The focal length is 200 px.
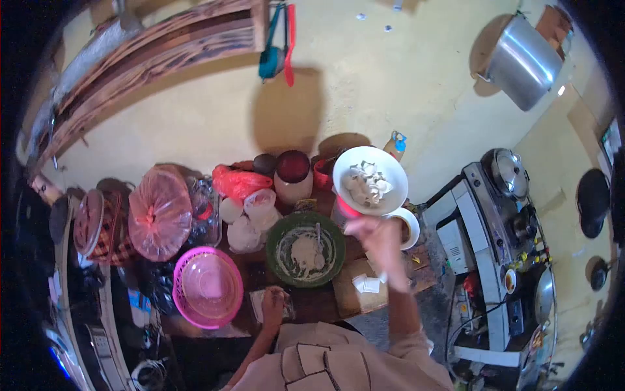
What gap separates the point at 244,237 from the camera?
0.559 meters

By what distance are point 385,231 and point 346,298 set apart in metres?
0.392

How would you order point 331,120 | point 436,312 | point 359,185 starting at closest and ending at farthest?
point 359,185, point 331,120, point 436,312

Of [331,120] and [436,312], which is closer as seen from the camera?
[331,120]

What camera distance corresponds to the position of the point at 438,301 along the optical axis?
1.365 meters

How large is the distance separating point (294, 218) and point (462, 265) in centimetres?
145.9

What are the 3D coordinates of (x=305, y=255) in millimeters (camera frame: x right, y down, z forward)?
(-51, 198, 656)

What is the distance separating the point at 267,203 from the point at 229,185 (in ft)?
0.437

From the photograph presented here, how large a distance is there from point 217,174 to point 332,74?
482mm

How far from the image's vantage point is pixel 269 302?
43.6 cm

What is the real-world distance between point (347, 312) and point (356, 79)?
2.332 feet

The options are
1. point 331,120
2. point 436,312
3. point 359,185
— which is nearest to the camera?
point 359,185

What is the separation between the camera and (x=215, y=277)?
566 mm

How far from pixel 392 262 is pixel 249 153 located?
0.565m

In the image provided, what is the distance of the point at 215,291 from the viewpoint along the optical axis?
1.821 feet

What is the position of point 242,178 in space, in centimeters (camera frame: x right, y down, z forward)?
(-24.0, -5.5, 58.0)

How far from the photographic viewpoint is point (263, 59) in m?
0.360

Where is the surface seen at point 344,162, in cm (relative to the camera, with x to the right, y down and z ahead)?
(6.0, -8.6, 49.8)

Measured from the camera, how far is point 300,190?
2.169 feet

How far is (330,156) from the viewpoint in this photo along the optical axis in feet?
2.444

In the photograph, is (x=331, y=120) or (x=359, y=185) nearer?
(x=359, y=185)

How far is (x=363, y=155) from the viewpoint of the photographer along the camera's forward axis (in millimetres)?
523

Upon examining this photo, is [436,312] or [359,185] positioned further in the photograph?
[436,312]
